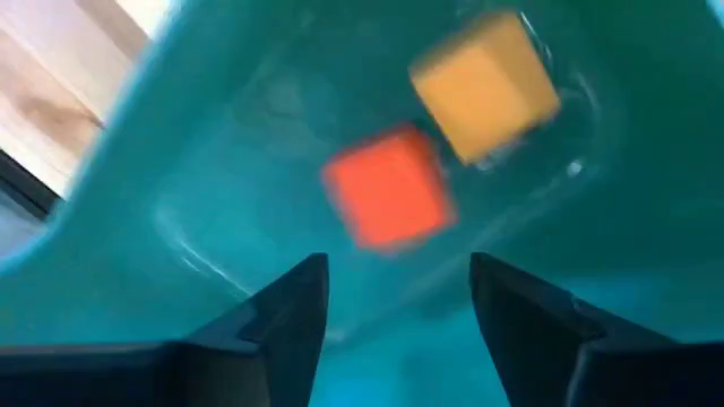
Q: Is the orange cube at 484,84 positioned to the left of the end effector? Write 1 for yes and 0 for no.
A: 0
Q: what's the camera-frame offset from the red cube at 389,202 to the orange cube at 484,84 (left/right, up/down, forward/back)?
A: Right 2.4 centimetres / up 3.1 centimetres / back 1.7 centimetres
